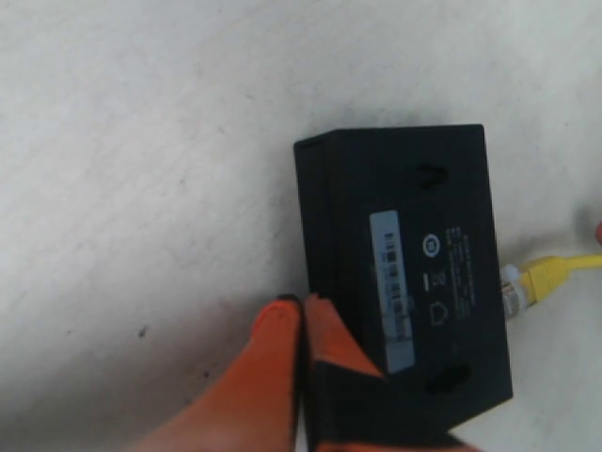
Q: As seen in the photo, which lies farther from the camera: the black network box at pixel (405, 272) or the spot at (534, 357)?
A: It would be the spot at (534, 357).
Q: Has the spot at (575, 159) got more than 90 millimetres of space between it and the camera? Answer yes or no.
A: yes
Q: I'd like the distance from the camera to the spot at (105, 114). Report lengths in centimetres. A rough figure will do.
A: Approximately 11 centimetres.
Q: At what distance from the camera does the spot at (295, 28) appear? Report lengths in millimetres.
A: Roughly 137 millimetres from the viewpoint.
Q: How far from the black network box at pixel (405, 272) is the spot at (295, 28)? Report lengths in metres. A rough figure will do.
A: Just about 0.08 metres.
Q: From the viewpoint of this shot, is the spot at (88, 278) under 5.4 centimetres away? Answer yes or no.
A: no
